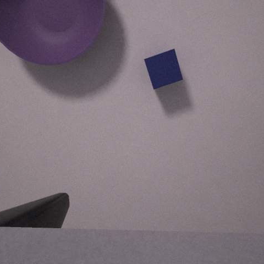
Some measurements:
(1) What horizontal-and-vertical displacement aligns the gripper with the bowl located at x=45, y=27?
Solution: Correction is 6.7 inches left and 4.5 inches up.
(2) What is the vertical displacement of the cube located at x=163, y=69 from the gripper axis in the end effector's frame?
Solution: Looks like 2.2 inches up.
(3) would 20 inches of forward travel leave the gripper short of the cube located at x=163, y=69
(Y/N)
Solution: N
